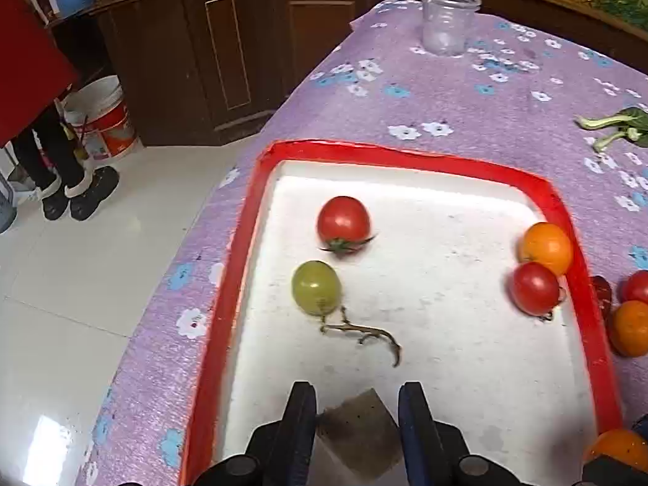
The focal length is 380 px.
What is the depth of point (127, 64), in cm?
111.0
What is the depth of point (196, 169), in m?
1.405
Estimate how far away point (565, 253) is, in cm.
20.9
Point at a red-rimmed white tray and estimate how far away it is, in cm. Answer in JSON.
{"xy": [458, 303], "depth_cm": 21.5}
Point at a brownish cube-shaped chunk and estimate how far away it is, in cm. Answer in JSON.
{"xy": [360, 439], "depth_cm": 11.7}
